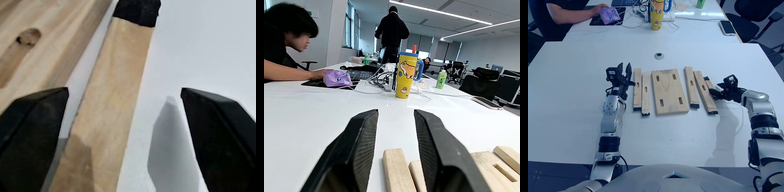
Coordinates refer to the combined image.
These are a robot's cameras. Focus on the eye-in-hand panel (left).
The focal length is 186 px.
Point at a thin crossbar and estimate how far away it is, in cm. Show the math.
Pixel: (116, 102)
Endpoints: (80, 103), (132, 115)
Size in pixels = √((132 − 80)² + (115 − 103)²) = 53 px
Actual size ≈ 2.6 cm
Depth = focal length × actual size / size in pixels = 186 × 2.6 / 53 = 9.1 cm
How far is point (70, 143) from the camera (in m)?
0.083
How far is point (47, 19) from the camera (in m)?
0.106
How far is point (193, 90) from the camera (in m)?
0.091
